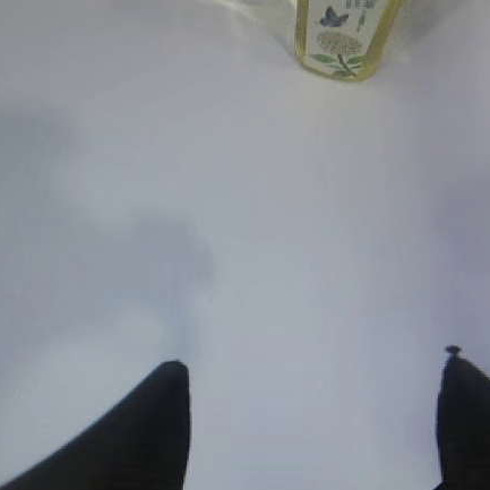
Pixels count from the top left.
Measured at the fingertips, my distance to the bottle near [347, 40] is 27.4 cm.
